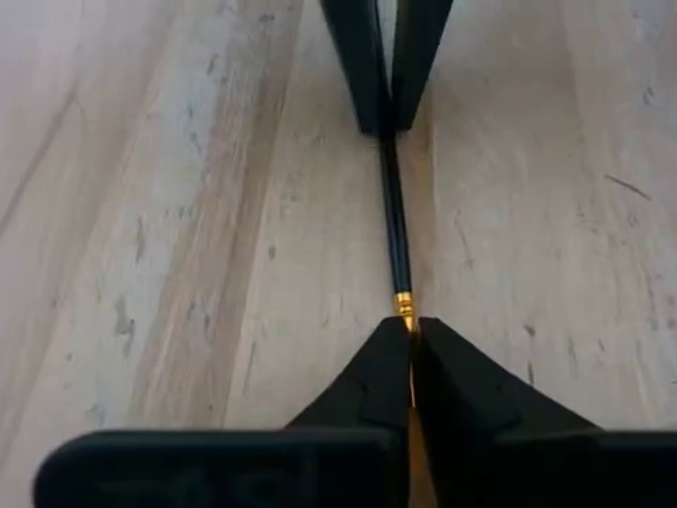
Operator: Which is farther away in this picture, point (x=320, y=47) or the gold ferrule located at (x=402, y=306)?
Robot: Ranking point (x=320, y=47) and the gold ferrule located at (x=402, y=306) by depth, the farther comes out as point (x=320, y=47).
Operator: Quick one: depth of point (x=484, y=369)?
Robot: Point (x=484, y=369) lies at roughly 7.4 centimetres from the camera.
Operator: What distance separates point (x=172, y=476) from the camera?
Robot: From the viewpoint of this photo, point (x=172, y=476) is 3.5 centimetres away.
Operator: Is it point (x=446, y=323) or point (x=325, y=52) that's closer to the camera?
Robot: Of point (x=446, y=323) and point (x=325, y=52), the camera is closer to point (x=446, y=323).
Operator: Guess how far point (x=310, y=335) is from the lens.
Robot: Relative to the camera, point (x=310, y=335) sits at a depth of 10.7 centimetres.
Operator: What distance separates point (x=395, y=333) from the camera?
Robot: Point (x=395, y=333) sits 9.3 centimetres from the camera.
